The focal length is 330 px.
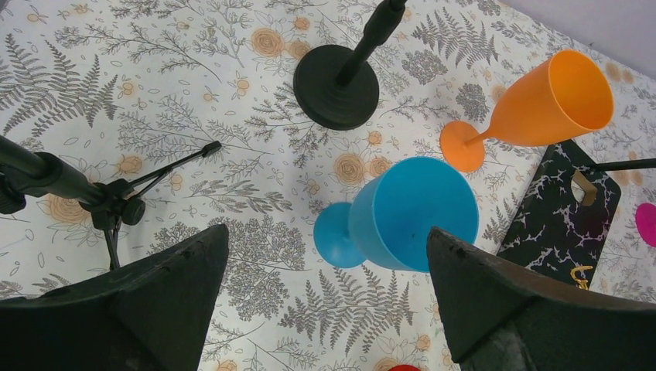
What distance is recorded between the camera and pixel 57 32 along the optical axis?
330mm

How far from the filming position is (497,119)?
0.368 metres

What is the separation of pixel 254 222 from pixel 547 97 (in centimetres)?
30.7

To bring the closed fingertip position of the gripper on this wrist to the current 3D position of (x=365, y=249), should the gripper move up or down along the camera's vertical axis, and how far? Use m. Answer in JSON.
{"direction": "down", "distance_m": 0.026}

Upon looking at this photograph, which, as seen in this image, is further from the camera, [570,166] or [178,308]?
[570,166]

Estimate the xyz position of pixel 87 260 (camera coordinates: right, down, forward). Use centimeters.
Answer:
(-22.0, 6.5, 30.0)

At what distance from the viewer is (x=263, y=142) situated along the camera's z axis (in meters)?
0.374

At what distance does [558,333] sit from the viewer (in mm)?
62

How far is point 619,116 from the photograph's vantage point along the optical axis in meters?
0.592

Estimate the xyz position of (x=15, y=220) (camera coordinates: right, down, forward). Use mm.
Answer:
(-276, 28, 289)

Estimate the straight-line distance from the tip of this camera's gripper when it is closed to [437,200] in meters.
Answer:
0.149

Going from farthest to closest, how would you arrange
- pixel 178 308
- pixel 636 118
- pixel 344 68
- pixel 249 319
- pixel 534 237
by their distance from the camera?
pixel 636 118 > pixel 534 237 > pixel 344 68 > pixel 249 319 > pixel 178 308

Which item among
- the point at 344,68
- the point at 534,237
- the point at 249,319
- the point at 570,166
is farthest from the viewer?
the point at 570,166

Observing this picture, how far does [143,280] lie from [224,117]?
0.309m

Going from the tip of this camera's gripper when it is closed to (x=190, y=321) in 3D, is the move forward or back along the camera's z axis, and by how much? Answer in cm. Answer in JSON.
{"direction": "back", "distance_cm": 4.0}

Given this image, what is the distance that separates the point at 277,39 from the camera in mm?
406

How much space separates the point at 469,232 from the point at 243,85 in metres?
0.287

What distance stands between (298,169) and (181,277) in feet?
0.928

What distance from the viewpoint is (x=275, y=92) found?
391mm

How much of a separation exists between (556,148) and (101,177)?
0.592 meters

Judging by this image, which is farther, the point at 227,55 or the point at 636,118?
the point at 636,118

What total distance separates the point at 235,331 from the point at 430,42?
1.498 feet

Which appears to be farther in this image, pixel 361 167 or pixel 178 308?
pixel 361 167

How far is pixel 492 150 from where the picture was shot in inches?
18.88

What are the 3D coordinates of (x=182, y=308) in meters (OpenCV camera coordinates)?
(-0.046, 0.037, 0.103)

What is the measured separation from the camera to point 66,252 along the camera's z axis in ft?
0.972

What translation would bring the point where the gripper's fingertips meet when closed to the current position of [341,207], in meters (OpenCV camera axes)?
(0.016, 0.003, 0.237)
